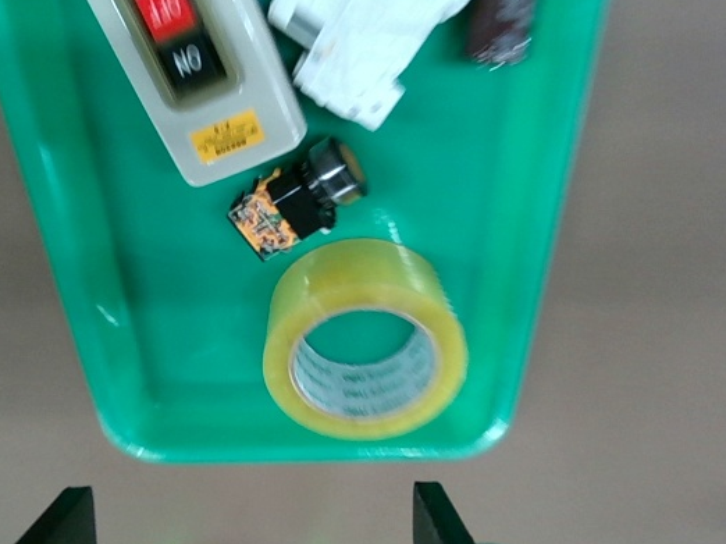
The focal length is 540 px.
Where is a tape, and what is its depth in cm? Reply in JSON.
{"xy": [380, 400], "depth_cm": 32.5}
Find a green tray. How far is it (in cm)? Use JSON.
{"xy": [164, 291], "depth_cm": 33.0}
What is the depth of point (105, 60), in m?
0.259
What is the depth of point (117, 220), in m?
0.304
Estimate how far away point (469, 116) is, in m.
0.268
